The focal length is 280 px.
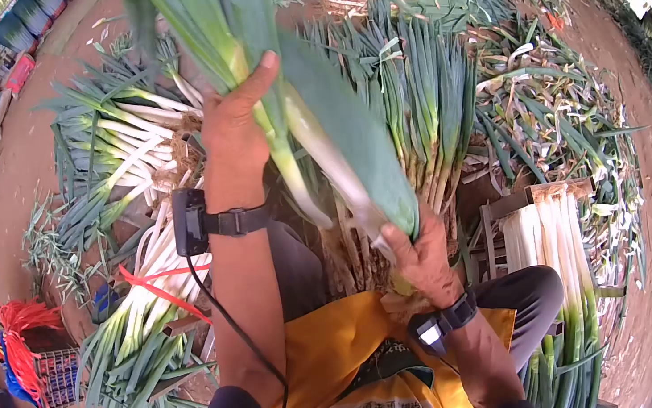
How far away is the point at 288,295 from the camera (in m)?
0.312

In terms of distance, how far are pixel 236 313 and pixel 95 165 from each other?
1.007 m

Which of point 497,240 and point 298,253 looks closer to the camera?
point 298,253

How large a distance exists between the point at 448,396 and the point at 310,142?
0.454 m

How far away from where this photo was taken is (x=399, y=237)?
302 mm

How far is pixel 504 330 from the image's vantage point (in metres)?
0.355

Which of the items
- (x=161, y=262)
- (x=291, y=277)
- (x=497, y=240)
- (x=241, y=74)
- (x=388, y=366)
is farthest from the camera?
(x=497, y=240)

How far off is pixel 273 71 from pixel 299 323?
0.930 ft

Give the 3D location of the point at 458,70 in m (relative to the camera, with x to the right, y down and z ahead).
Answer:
(0.515, -0.494, 0.868)

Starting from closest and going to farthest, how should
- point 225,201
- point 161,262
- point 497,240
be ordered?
point 225,201, point 161,262, point 497,240

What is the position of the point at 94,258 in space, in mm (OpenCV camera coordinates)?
(-919, 240, 797)

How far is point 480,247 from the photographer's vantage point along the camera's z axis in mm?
766

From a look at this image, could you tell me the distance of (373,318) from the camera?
45.4 centimetres

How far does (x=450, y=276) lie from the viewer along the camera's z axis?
1.031 ft

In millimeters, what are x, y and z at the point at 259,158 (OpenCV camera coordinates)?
(-65, -44, 258)

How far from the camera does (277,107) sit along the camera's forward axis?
10.46 inches

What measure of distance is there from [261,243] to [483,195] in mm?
836

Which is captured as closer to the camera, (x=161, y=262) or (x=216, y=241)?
(x=216, y=241)

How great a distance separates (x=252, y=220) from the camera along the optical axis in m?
0.257

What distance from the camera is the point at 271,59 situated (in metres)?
0.216

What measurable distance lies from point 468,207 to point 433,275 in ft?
2.046

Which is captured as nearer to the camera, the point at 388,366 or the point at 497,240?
the point at 388,366

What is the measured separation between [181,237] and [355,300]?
12.90 inches
